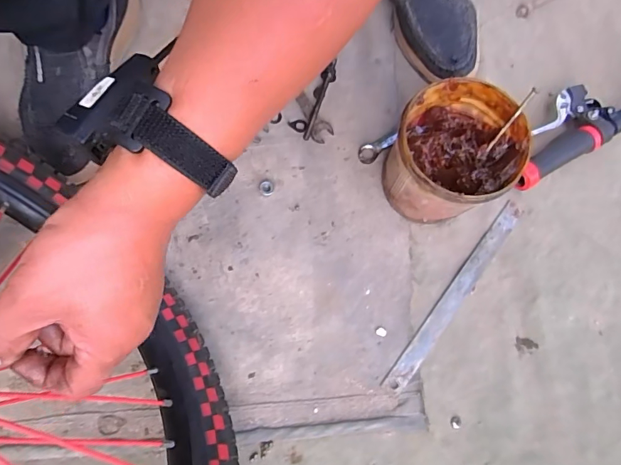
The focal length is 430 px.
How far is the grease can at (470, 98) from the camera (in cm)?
46.1
